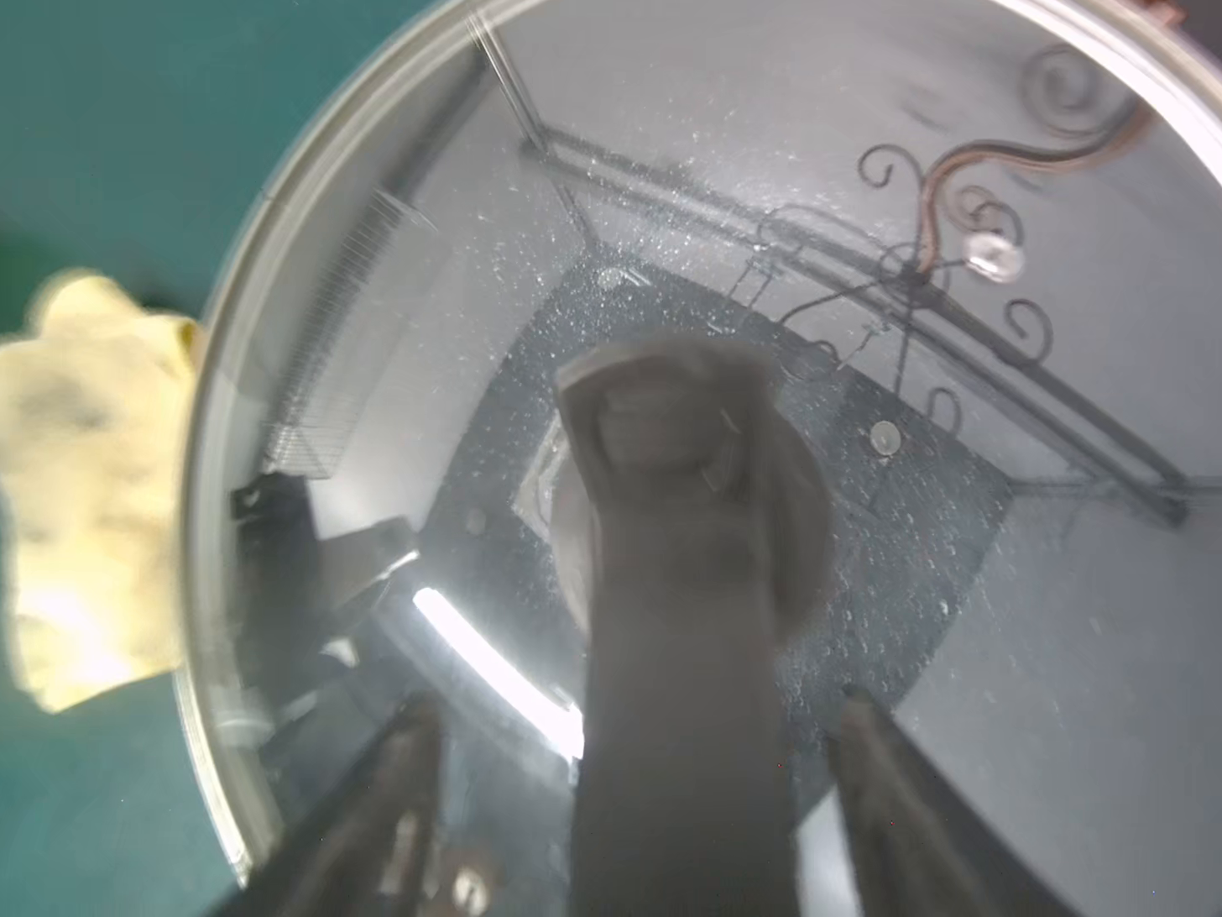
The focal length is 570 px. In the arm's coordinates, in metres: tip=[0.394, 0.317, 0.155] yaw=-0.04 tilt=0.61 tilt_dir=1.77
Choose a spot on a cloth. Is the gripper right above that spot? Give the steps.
Cloth: at (67, 404)
Going straight down, the gripper lands at: (625, 729)
Offset right in the picture ≈ -0.270 m
Offset up in the picture ≈ 0.069 m
Picture right, in the arm's axes = (cos(yaw), sin(yaw)) = (cos(-0.04), sin(-0.04)) = (0.999, -0.040)
Picture up, in the arm's axes = (-sin(yaw), cos(yaw)) = (0.040, 0.999)
Move = offset right × picture right + offset up × picture up = -0.270 × (0.999, -0.040) + 0.069 × (0.040, 0.999) = (-0.267, 0.080) m
Goal = tip + move = (0.394, 0.317) + (-0.267, 0.080) = (0.127, 0.397) m
Distance to move = √((-0.267)² + 0.080²) = 0.279 m
Lined up (within 0.02 m)? 0.279 ≥ 0.02, so no
